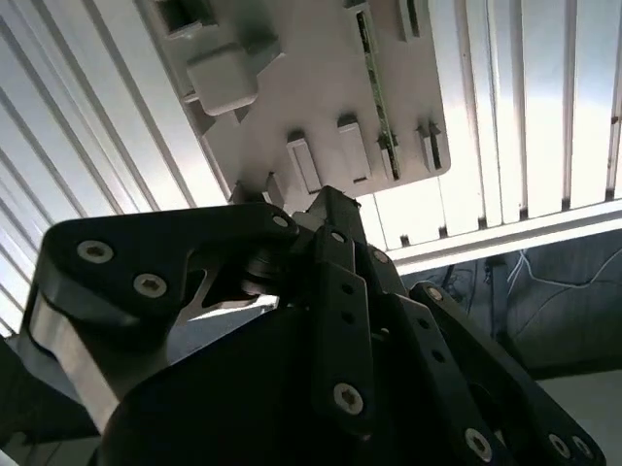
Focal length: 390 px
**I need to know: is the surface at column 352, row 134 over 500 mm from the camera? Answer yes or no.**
no

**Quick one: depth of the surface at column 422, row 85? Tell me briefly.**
318 mm from the camera.

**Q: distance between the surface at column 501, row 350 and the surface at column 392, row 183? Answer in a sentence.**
I'd say 272 mm.

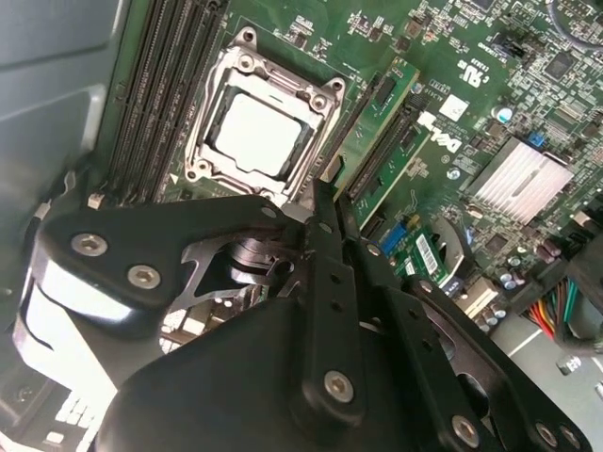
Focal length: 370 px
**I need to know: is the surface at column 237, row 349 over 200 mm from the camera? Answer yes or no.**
no

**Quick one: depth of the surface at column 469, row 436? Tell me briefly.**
65 mm from the camera.

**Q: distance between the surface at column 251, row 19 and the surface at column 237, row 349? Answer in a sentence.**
I'd say 186 mm.

